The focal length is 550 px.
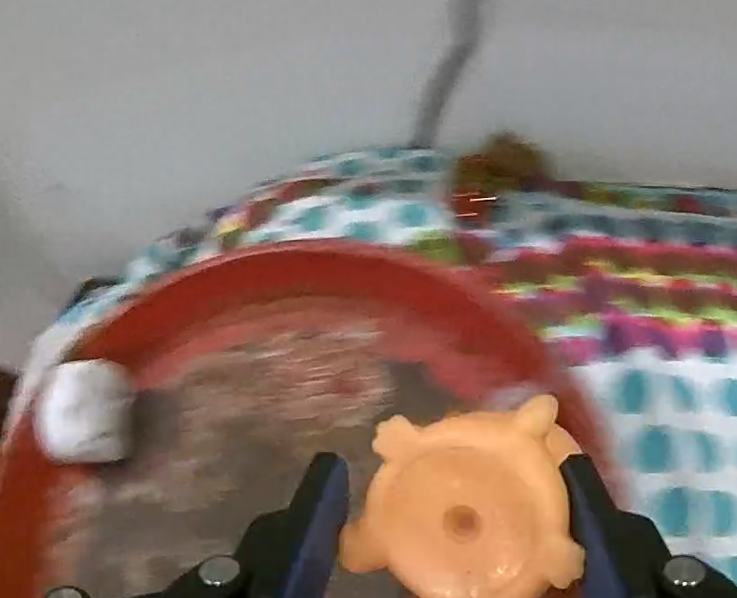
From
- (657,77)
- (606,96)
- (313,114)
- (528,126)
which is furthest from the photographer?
(313,114)

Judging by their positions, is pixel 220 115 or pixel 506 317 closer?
pixel 506 317

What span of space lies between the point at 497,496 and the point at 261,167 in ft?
1.38

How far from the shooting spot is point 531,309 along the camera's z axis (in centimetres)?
30.3

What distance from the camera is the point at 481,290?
0.894ft

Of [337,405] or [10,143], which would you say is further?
[10,143]

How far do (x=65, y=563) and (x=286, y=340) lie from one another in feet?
0.63

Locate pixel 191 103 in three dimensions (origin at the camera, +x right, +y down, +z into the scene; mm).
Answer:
(-157, -168, 438)

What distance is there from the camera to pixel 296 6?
348mm

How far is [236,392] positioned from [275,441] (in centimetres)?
4.3

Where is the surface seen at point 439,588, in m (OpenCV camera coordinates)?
(0.013, 0.058, 0.099)

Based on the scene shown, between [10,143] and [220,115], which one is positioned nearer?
[220,115]

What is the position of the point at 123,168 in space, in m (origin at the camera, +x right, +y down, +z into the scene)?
(-0.258, -0.134, 0.520)

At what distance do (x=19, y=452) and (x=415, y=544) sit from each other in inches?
11.03

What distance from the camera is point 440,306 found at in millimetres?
298

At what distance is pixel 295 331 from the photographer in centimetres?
33.1

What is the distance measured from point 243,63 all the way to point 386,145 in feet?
0.44

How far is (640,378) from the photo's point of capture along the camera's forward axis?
25.0 centimetres

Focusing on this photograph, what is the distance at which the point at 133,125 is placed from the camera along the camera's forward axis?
0.47 meters

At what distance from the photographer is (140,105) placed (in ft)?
1.48

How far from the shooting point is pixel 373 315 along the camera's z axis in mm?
324

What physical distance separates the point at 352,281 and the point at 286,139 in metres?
0.18

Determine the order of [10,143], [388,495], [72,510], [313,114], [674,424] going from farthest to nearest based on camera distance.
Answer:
[10,143]
[313,114]
[72,510]
[674,424]
[388,495]
